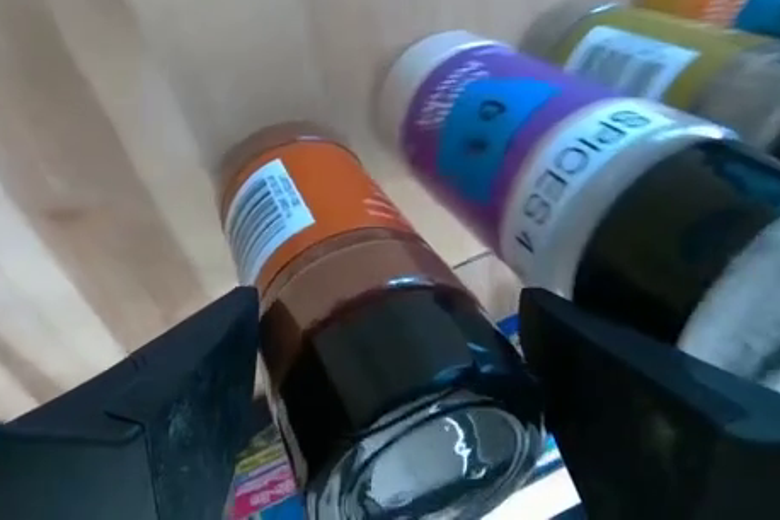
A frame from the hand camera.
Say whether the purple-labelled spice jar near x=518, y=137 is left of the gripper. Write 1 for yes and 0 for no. 0
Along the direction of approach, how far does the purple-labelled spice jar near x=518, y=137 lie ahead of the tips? 3 centimeters
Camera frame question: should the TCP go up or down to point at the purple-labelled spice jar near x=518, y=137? Up
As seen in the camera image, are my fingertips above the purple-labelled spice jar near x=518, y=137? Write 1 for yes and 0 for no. 0
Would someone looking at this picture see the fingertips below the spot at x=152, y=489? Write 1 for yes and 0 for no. 0
